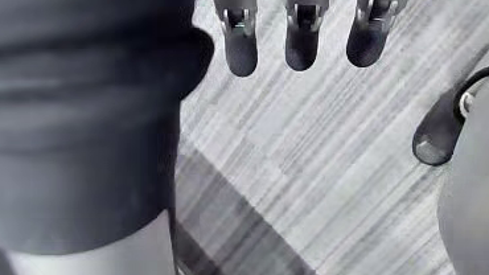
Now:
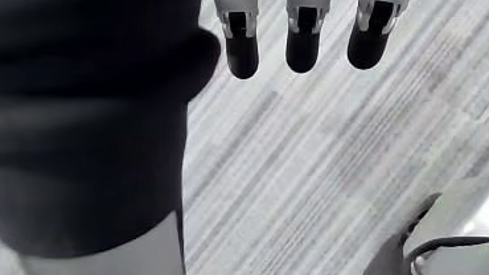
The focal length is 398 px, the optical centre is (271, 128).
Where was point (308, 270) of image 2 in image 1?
[355, 124]
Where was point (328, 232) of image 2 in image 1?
[377, 87]
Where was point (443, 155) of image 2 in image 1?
out of view
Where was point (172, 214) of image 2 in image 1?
on the gripper
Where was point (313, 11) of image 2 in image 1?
on the gripper
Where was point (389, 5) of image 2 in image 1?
on the gripper
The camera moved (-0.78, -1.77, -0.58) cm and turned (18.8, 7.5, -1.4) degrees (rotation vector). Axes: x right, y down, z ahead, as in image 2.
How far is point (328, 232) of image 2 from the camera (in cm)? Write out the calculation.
In image 1: (377, 87)
Lens distortion: small
With the camera's turn undone = (377, 87) rotated by (-18.8, -7.5, 1.4) degrees = (323, 221)
Shift in y = 221 - 232 = -11 px
Pixels from centre = 221 - 128 = 93 px
Depth = (focal length * move down - pixels from centre * move ahead) / shift = (398 * (-1.77) - 93 * (-0.58)) / (-11) = (-704.46 - (-53.94)) / (-11) = -650.52 / (-11) = 59.1 cm
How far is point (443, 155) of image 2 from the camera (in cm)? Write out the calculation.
In image 1: out of view, so can't triangulate
Depth ≈ 55.7 cm
